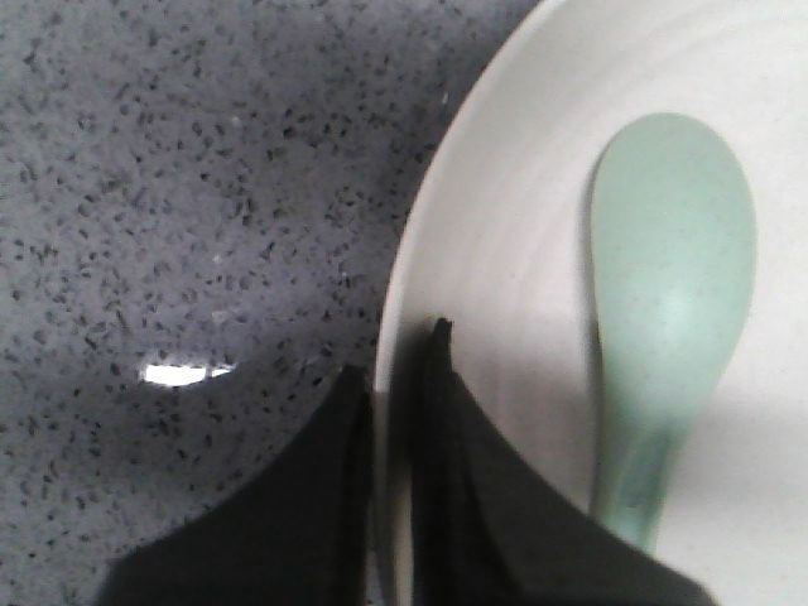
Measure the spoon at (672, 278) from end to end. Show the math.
Real span ≈ 8.4 cm
Edge pixels: (672, 114), (672, 469)
Span in pixels = 469 - 114 = 355 px
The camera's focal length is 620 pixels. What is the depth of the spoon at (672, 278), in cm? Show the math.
Distance from the camera = focal length * real span / span in pixels = 620 * 8.4 / 355 = 14.7 cm
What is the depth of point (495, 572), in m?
0.064
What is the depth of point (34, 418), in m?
0.133
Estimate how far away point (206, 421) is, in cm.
13.6
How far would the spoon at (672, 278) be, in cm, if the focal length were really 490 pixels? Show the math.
Distance from the camera = focal length * real span / span in pixels = 490 * 8.4 / 355 = 11.6 cm
